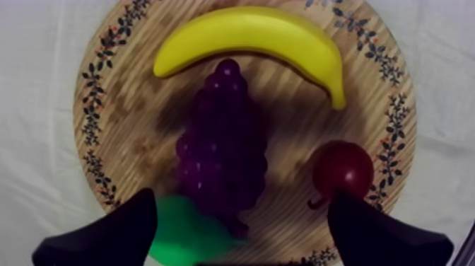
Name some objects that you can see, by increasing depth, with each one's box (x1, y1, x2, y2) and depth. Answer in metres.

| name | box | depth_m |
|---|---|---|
| yellow banana | [153, 6, 346, 110] | 0.178 |
| purple grape bunch | [176, 59, 267, 238] | 0.188 |
| red toy fruit | [313, 141, 374, 200] | 0.189 |
| round wooden plate | [74, 0, 416, 265] | 0.245 |

